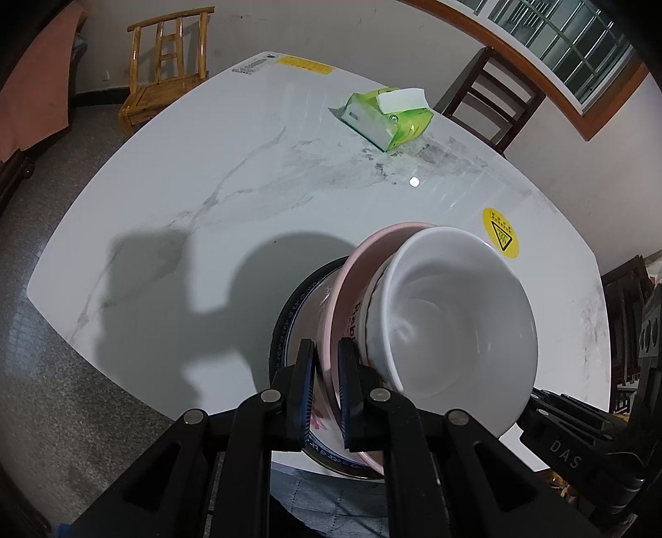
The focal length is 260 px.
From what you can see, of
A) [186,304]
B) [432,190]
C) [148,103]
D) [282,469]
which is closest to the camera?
[186,304]

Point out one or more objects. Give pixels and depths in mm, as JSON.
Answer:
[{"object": "white marbled table", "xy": [232, 166], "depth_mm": 267}, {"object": "white bowl", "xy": [459, 315], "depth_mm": 161}, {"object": "plate", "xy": [290, 315], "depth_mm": 182}, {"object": "wider pink bowl", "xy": [360, 273], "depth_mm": 134}]

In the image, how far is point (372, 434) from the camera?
64 mm

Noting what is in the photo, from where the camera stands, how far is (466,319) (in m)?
0.158

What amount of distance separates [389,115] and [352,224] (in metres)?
0.189

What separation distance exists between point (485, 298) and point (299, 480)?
27.3 cm

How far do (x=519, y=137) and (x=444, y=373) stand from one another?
131.2 cm

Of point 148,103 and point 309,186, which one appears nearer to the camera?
point 309,186

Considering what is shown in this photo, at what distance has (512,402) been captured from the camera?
0.108 m

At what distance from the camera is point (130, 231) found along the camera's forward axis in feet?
0.676

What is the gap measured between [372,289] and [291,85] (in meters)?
0.462

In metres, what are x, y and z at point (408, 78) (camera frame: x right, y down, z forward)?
(0.335, -0.871, 0.793)

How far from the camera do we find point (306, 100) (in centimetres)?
35.8

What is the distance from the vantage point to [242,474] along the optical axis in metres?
0.044

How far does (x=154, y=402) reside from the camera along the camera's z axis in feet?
0.525

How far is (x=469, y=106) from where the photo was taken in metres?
0.805

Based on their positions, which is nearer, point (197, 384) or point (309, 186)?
point (197, 384)

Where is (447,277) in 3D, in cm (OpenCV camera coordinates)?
(7.6, -0.3, 15.4)
